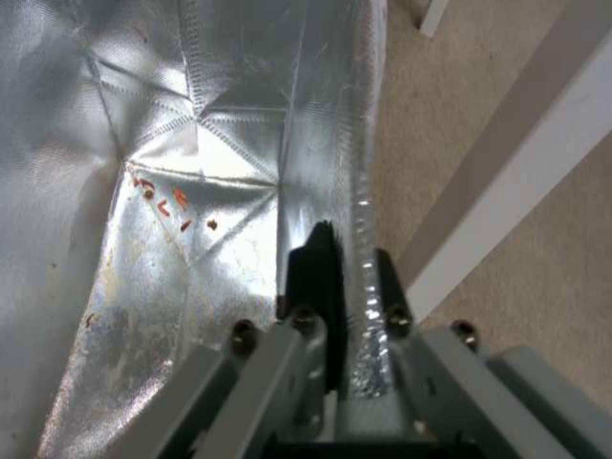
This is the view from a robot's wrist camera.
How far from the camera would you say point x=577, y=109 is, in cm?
12.6 centimeters
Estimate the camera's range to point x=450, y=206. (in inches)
8.0 inches
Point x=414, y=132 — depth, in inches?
19.1 inches
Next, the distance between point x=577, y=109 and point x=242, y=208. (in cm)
31.8 centimeters
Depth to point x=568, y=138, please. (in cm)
13.4 centimeters
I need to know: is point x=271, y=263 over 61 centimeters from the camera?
no
